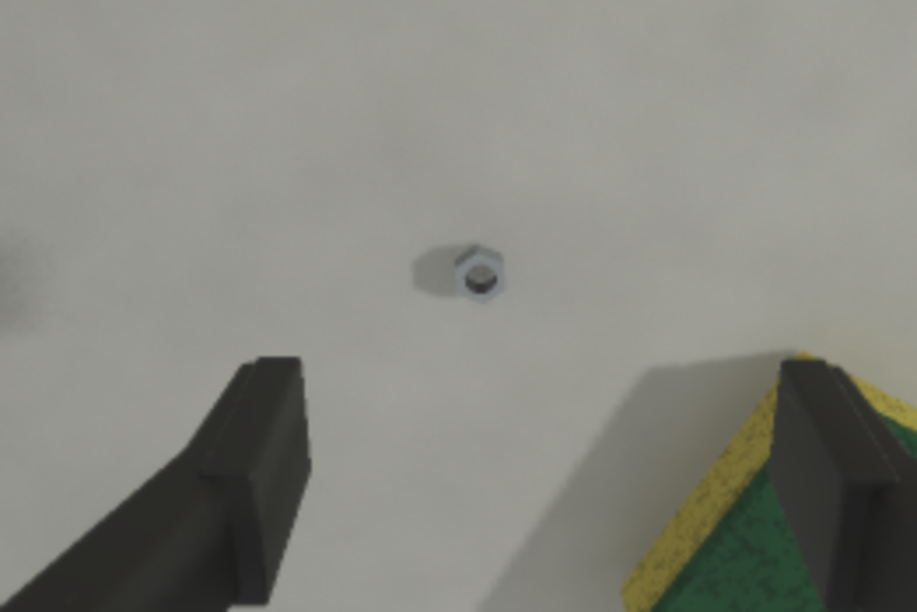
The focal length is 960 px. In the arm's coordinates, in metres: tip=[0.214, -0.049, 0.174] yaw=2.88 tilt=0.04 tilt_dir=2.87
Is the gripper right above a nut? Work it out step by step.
Nut: pixel (481, 260)
Going straight down, the gripper lands at: (516, 224)
Offset right in the picture ~ -0.010 m
Offset up in the picture ~ -0.007 m
Picture right, in the arm's axes = (cos(yaw), sin(yaw)) = (cos(2.88), sin(2.88)) = (-0.966, 0.259)
Picture up, in the arm's axes = (-sin(yaw), cos(yaw)) = (-0.259, -0.966)
Move = offset right * picture right + offset up * picture up = -0.010 * (-0.966, 0.259) + (-0.007) * (-0.259, -0.966) = (0.011, 0.004) m
New position = tip + move = (0.214, -0.049) + (0.011, 0.004) = (0.225, -0.045) m
Distance to move = sqrt(0.011**2 + 0.004**2) = 0.012 m
Lined up (within 0.02 m)? 0.012 < 0.02, so yes
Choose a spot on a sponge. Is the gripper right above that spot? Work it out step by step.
Sponge: pixel (750, 578)
Going straight down, the gripper lands at: (516, 224)
Offset right in the picture ~ 0.062 m
Offset up in the picture ~ -0.094 m
Picture right, in the arm's axes = (cos(yaw), sin(yaw)) = (cos(2.88), sin(2.88)) = (-0.966, 0.259)
Picture up, in the arm's axes = (-sin(yaw), cos(yaw)) = (-0.259, -0.966)
Move = offset right * picture right + offset up * picture up = 0.062 * (-0.966, 0.259) + (-0.094) * (-0.259, -0.966) = (-0.036, 0.107) m
New position = tip + move = (0.214, -0.049) + (-0.036, 0.107) = (0.178, 0.058) m
Distance to move = sqrt((-0.036)**2 + 0.107**2) = 0.113 m
Lined up (within 0.02 m)? 0.113 >= 0.02, so no
